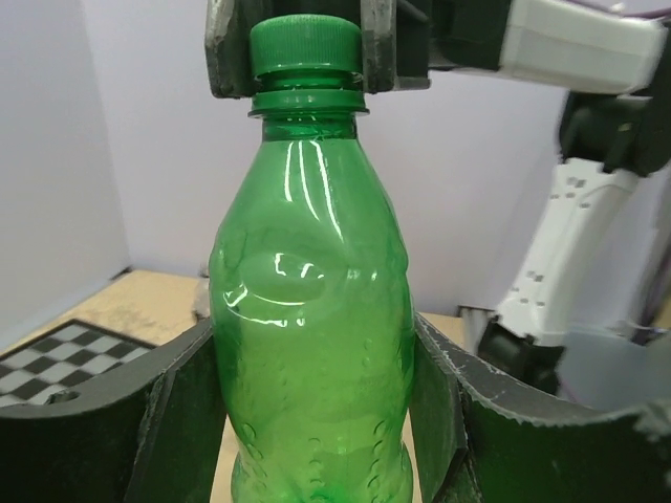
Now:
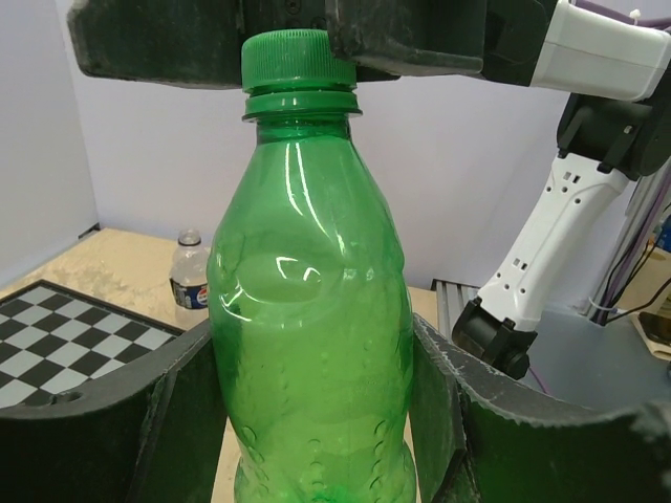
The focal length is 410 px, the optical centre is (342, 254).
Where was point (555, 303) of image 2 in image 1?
[589, 325]
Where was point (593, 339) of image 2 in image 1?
[636, 359]
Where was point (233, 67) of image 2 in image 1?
moved
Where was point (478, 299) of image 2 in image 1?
[497, 316]
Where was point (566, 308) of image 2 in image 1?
[602, 330]
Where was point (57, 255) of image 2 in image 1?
[90, 296]
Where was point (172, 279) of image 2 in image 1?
[195, 311]
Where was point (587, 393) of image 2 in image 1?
hidden
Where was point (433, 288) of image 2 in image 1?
[459, 315]
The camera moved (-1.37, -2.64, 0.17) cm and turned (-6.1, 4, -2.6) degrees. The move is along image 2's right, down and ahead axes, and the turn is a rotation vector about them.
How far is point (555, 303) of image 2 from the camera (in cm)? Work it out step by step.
Match in image 1: (589, 325)
Lens distortion: small
With the camera's turn undone = (589, 325) rotated by (6.1, -4, 2.6) degrees = (546, 289)
Parallax in y = 289 - 303 = -14 px
Pixels from centre = 289 - 254 = 35 px
Depth = (focal length × move down - pixels from centre × move ahead) / parallax = (410 × (-2.64) - 35 × 0.17) / (-14) = (-1082.4 - 5.95) / (-14) = -1088.35 / (-14) = 77.7 cm
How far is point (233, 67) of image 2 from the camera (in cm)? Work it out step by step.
Match in image 1: it moved, so can't triangulate
Depth ≈ 13.9 cm
